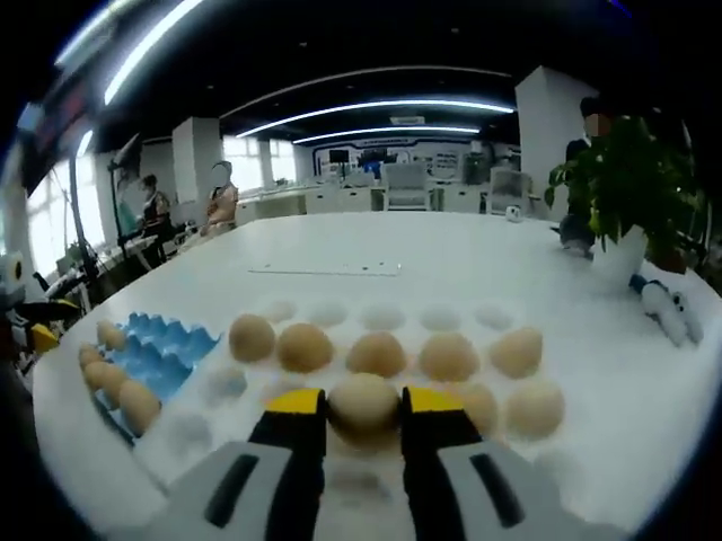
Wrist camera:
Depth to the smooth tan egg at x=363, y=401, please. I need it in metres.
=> 0.10 m
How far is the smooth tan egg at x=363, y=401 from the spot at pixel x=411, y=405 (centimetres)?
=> 2 cm
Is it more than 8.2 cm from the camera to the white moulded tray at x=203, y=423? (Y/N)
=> Y
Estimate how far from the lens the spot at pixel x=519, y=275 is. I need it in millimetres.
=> 328 mm
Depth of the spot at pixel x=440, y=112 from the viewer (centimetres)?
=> 454 cm
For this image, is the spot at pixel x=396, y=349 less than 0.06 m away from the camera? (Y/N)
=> N
